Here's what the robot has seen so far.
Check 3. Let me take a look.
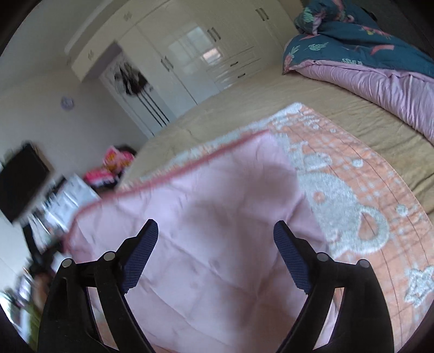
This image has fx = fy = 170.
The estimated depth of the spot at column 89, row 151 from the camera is 6.2 feet.
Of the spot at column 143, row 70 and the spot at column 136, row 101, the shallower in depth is the spot at column 143, row 70.
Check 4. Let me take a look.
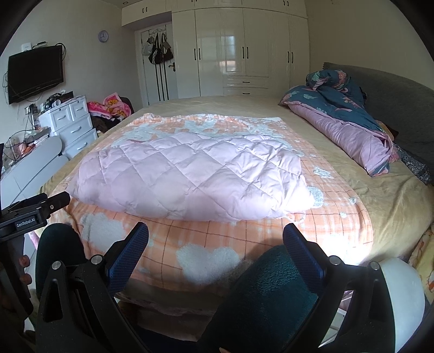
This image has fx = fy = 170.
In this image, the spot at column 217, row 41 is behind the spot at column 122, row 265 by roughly 6.6 feet.
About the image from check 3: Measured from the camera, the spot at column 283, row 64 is 2.7 feet away.
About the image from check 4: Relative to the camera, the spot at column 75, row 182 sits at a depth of 1.0 feet.
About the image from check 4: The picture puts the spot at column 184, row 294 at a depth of 0.9 feet.
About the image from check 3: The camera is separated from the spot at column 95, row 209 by 0.8 feet.
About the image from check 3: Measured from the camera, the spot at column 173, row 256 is 0.7 feet away.
